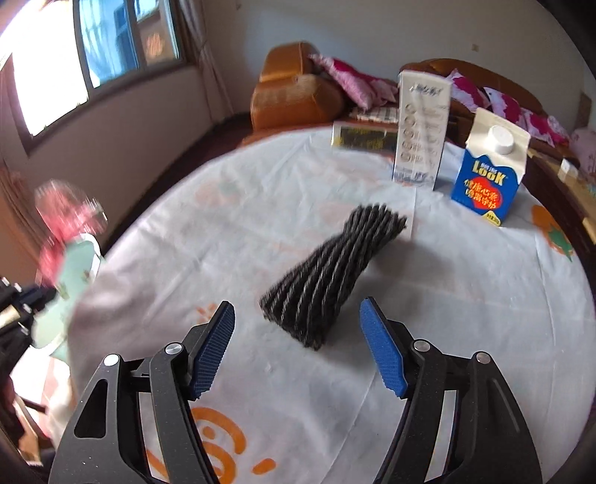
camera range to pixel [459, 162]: 26.3 cm
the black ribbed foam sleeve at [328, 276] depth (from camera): 13.4 cm
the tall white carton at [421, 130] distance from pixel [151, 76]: 198.0 cm
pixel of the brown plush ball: not in the image
